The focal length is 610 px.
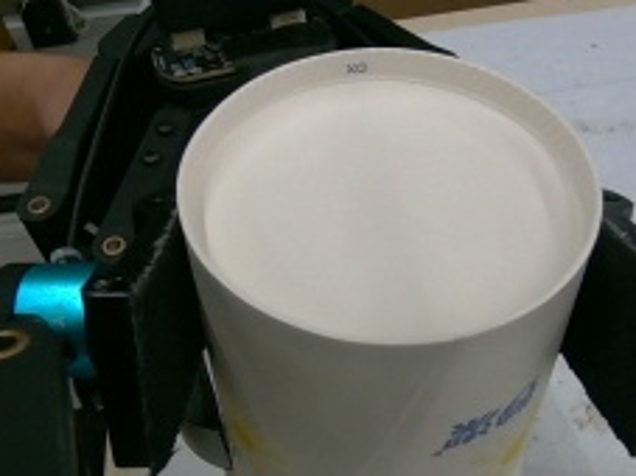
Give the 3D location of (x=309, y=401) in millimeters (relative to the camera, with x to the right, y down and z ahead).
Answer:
(-1, 21, 78)

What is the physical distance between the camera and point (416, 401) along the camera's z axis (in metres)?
0.075

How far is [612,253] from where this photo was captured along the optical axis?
8.3 centimetres

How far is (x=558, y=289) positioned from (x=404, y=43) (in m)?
0.109

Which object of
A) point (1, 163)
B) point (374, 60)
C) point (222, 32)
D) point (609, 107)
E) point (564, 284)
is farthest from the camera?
point (609, 107)

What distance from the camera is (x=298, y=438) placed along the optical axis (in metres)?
0.085

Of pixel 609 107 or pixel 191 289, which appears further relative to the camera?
pixel 609 107

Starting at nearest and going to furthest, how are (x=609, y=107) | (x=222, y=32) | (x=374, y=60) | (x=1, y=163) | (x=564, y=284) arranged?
(x=564, y=284) < (x=374, y=60) < (x=222, y=32) < (x=1, y=163) < (x=609, y=107)

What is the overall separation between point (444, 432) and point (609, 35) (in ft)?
1.672

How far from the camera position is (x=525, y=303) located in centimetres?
7.3

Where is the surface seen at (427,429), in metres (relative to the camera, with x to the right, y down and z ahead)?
(0.014, 0.025, 0.079)

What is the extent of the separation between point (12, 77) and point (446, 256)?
25.1cm

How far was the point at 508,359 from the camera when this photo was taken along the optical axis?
0.075 m

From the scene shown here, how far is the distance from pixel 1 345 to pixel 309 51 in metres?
0.117

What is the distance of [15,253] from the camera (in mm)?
1352

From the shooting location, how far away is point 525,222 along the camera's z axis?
0.268 feet

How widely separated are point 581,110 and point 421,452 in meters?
0.383

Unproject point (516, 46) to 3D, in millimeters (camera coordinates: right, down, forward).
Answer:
(161, -155, 493)

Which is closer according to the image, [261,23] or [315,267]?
[315,267]

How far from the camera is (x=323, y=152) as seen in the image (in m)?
0.092

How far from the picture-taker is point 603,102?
1.364ft

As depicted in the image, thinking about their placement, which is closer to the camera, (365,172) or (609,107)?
(365,172)

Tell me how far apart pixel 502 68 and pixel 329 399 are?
436 mm
